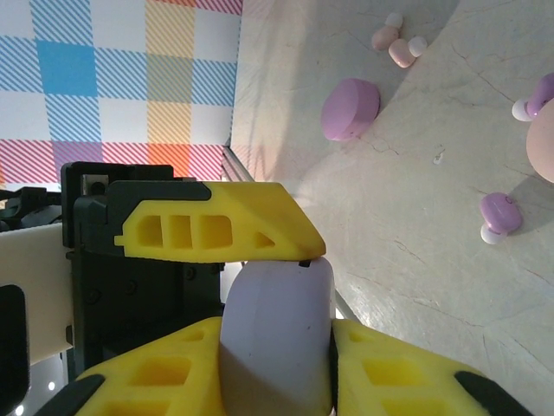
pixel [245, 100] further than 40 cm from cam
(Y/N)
Y
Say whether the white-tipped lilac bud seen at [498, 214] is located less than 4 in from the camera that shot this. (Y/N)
N
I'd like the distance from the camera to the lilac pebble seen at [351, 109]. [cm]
approx. 26.8 cm
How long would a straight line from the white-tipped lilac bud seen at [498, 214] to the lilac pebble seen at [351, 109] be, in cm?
approx. 13.6 cm
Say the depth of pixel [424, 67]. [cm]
approx. 22.9 cm
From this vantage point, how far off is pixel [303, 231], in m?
approx. 0.102 m
